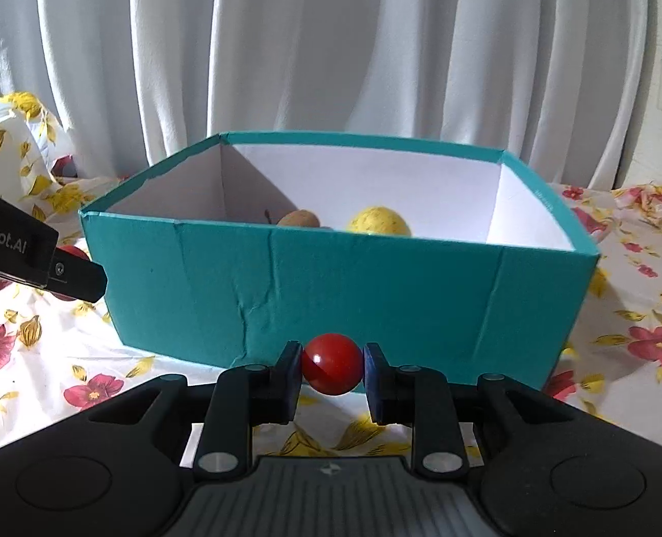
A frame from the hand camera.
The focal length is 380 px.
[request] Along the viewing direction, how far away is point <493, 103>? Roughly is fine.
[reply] 0.49 meters
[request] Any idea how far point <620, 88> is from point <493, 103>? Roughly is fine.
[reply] 0.27 meters
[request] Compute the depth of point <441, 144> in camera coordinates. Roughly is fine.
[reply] 0.33 meters
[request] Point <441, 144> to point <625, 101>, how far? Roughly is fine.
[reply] 0.46 meters
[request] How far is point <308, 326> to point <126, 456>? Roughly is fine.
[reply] 0.14 meters
